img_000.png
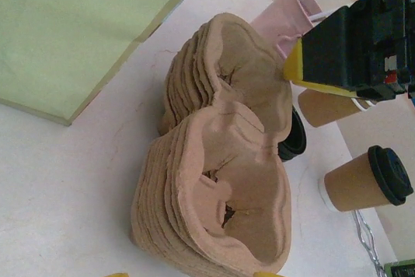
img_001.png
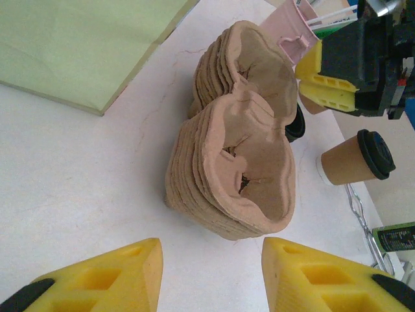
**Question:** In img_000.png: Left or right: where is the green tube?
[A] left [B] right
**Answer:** [B]

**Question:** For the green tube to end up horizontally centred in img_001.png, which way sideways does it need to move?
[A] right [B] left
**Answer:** [B]

